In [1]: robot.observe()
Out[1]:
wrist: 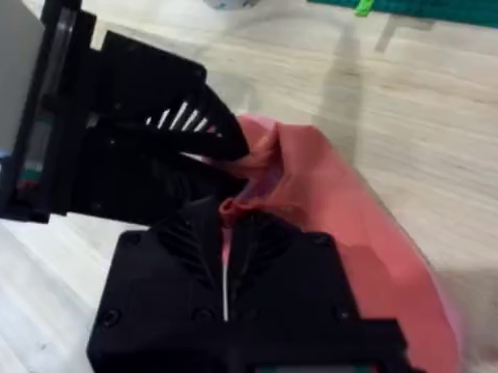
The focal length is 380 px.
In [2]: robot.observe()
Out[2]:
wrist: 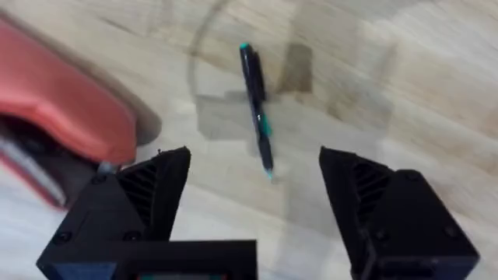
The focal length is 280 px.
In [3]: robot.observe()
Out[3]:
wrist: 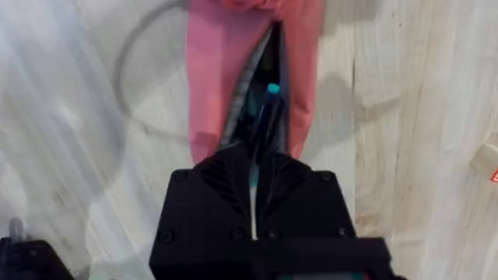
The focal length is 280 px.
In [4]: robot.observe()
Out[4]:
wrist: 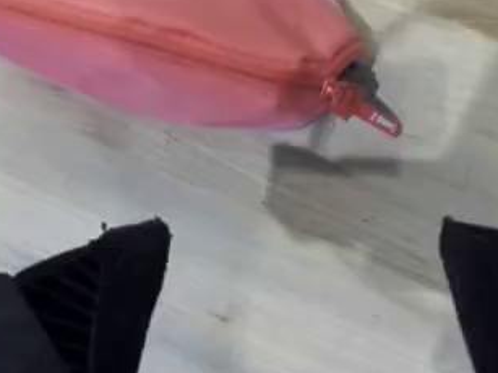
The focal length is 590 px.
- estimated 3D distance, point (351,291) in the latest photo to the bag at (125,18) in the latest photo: 19.3 centimeters
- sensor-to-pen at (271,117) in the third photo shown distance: 19.1 centimeters
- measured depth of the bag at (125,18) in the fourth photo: 25.1 centimeters
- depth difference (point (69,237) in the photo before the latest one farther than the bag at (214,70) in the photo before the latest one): 16.0 centimeters
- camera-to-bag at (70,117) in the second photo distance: 21.6 centimeters
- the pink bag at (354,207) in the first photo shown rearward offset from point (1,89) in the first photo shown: 9.0 centimeters
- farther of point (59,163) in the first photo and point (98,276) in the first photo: point (98,276) in the first photo
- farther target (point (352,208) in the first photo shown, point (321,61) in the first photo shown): point (321,61) in the first photo shown
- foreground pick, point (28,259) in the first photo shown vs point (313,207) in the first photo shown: point (313,207) in the first photo shown
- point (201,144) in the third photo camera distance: 21.1 centimeters
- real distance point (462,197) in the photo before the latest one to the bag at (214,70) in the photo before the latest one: 33.6 centimeters
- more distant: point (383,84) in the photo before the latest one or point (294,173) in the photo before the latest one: point (383,84) in the photo before the latest one
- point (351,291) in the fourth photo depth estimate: 34.2 centimeters
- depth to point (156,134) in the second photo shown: 30.6 centimeters
